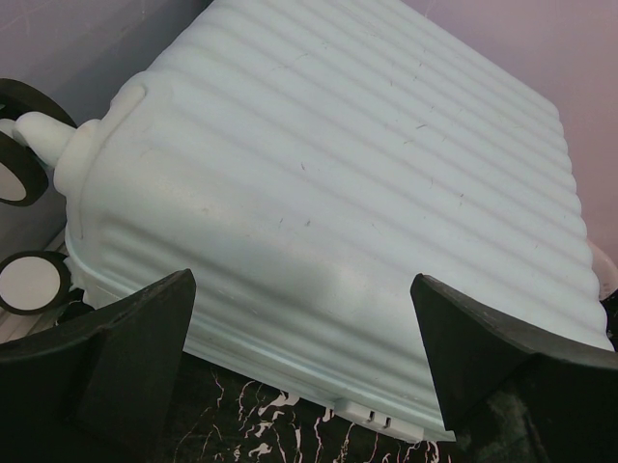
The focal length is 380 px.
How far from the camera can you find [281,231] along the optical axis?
205 millimetres

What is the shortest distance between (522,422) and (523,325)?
0.03 m

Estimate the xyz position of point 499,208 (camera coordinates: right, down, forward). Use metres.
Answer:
(0.151, -0.021, 0.299)

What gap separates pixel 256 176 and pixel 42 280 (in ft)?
0.77

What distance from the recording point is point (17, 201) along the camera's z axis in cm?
21.3

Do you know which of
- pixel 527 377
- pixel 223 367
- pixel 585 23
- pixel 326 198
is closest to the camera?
pixel 527 377

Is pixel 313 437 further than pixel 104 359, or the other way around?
pixel 313 437

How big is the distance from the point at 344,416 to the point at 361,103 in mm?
271

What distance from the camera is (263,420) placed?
38.1 cm

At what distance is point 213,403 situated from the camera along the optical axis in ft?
1.21

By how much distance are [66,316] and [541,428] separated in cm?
39.3

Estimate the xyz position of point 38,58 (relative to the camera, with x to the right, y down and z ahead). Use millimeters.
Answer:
(-188, -122, 257)

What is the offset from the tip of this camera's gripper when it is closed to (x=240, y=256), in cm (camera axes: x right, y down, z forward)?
(-3.5, -0.8, 5.0)

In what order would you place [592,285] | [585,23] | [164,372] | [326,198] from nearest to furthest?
[164,372]
[326,198]
[592,285]
[585,23]

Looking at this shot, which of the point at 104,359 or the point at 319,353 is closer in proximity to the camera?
the point at 104,359

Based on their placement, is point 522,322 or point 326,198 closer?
point 522,322

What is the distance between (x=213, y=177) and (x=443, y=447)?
1.435 ft

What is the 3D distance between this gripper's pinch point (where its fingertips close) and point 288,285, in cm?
5.9

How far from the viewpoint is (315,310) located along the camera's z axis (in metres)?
0.21

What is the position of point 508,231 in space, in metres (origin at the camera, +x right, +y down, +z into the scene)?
(0.153, -0.003, 0.290)

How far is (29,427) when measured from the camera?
6.2 cm

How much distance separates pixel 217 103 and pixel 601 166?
0.58m

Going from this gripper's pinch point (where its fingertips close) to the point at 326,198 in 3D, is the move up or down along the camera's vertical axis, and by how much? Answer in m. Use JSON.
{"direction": "up", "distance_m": 0.041}

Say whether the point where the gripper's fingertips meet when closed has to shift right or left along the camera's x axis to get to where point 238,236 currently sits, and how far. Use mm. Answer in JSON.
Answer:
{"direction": "left", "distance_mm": 35}

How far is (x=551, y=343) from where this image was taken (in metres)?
0.08

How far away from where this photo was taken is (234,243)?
0.20 m

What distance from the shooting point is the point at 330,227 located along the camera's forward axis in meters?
0.22
